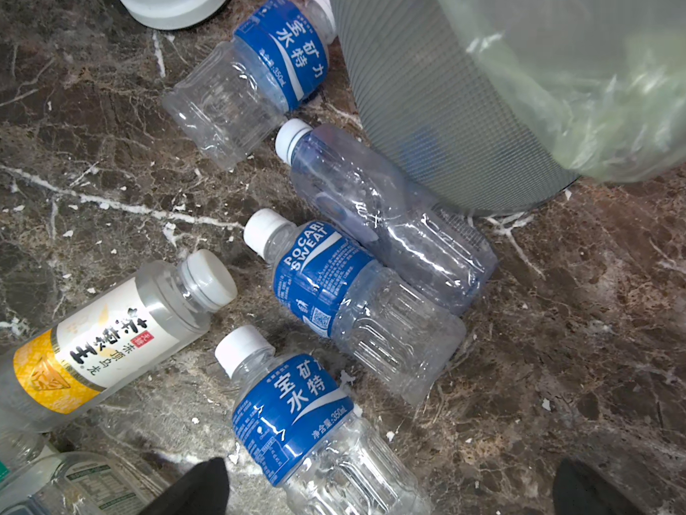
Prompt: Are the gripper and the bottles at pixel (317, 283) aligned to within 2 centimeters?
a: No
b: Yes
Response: a

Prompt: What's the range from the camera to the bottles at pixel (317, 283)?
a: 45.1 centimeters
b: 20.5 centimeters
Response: b

